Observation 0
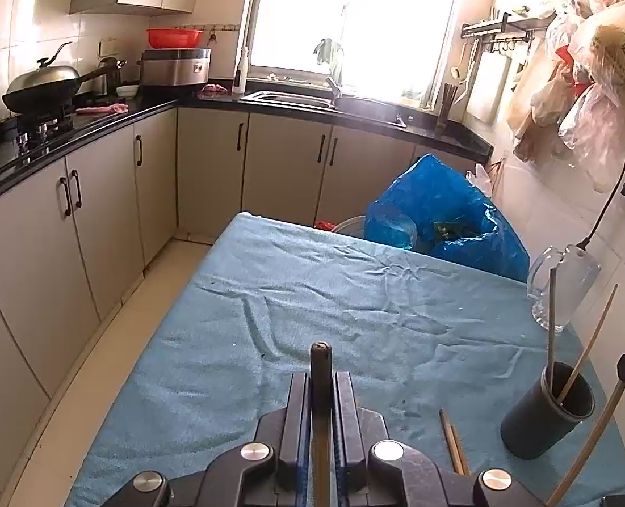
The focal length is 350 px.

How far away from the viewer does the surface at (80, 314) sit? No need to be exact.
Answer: about 1.0 meters
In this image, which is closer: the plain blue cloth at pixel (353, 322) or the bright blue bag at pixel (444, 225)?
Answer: the plain blue cloth
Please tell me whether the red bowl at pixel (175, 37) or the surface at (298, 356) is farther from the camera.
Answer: the red bowl at pixel (175, 37)
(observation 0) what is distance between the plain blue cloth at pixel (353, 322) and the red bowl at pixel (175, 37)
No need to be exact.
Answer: about 1.8 meters
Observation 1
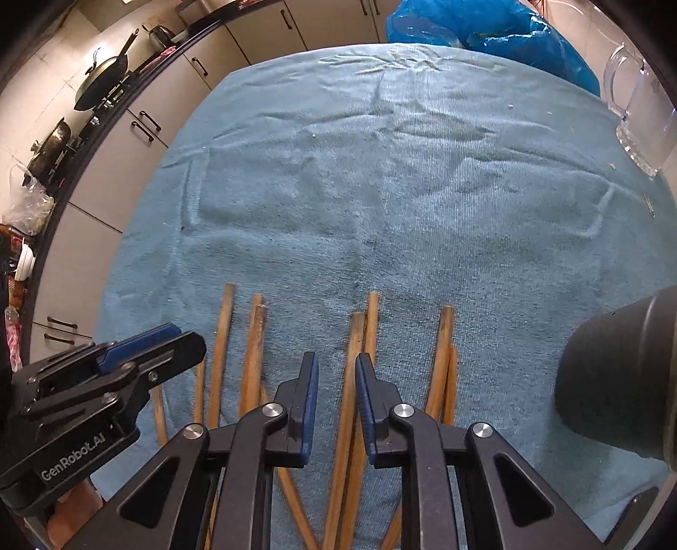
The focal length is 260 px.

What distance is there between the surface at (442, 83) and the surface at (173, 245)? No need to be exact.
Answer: about 0.3 meters
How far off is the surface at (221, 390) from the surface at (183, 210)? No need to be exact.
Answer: about 0.2 meters
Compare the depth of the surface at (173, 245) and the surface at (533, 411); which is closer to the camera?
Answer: the surface at (533, 411)
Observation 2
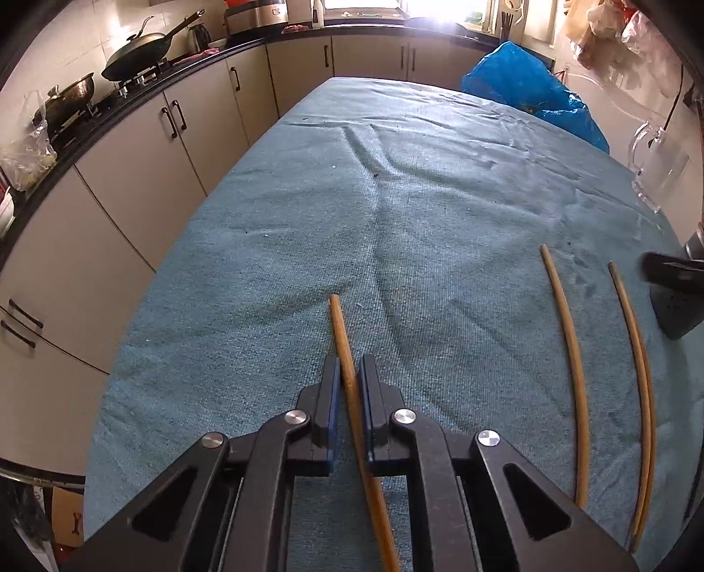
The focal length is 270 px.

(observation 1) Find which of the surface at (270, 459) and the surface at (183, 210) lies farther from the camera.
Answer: the surface at (183, 210)
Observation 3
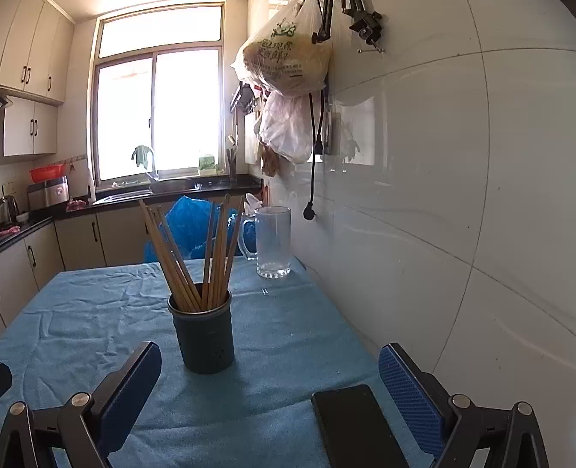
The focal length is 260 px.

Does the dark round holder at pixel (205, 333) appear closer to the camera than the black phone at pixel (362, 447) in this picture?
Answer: no
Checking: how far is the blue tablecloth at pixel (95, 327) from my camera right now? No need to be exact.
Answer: about 0.4 meters
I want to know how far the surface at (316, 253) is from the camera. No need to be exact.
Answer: about 0.9 meters
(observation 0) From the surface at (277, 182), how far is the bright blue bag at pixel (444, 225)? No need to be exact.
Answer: about 0.9 meters
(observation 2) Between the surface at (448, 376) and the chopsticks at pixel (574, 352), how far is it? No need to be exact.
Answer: about 0.1 meters
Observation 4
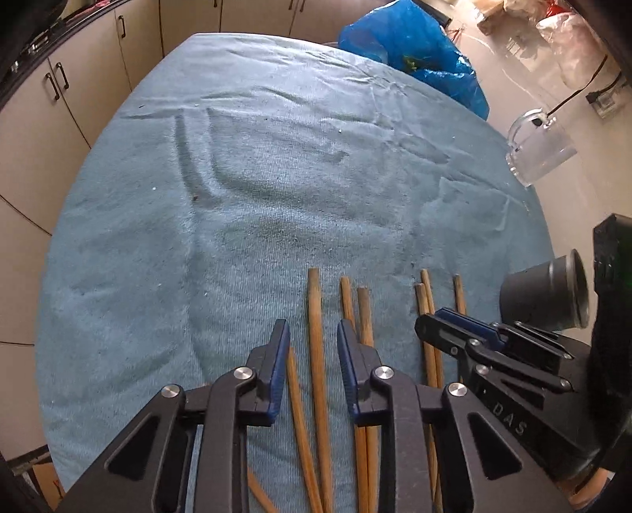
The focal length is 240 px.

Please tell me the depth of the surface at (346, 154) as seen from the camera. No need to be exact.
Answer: about 0.2 meters
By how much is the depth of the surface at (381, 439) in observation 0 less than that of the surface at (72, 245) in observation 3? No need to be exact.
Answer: 1.2 meters
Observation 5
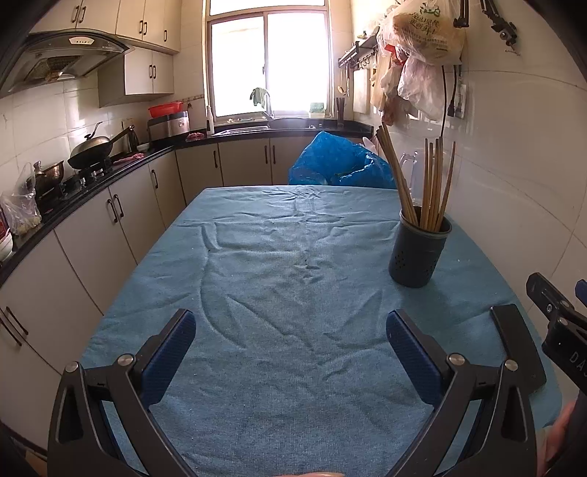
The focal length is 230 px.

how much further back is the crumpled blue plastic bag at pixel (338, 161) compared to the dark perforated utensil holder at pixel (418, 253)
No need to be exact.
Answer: about 0.6 meters
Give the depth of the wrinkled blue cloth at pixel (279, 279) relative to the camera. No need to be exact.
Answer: about 0.3 meters
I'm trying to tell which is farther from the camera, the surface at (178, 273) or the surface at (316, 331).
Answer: the surface at (178, 273)
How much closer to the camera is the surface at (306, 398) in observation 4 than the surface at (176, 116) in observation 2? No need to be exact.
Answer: 0.5 meters
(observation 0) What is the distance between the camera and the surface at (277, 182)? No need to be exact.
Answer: about 1.6 meters
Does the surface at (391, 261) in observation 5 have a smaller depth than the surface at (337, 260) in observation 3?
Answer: yes
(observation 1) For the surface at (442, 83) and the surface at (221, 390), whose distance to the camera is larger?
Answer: the surface at (442, 83)
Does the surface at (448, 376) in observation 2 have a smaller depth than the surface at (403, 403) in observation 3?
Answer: no
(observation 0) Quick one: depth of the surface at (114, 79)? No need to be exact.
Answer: about 1.4 meters
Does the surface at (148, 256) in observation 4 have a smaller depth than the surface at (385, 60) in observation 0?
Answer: yes
